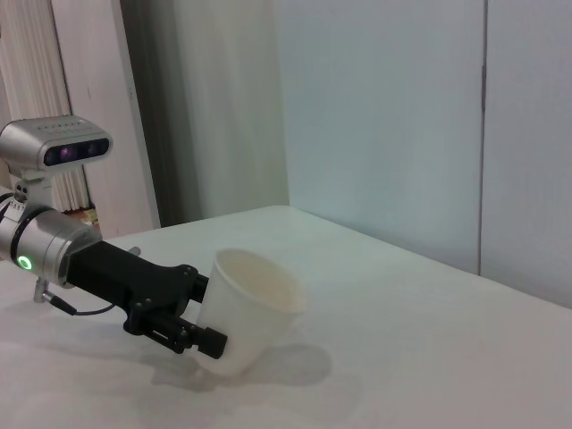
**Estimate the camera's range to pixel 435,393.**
~405 mm

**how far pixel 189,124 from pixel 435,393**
~1314 mm

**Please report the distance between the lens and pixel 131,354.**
~499 mm

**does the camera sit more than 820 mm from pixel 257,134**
yes

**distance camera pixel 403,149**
~664 mm

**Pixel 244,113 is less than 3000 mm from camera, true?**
yes

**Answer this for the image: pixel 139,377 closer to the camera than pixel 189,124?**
yes

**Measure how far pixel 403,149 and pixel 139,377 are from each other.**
~399 mm

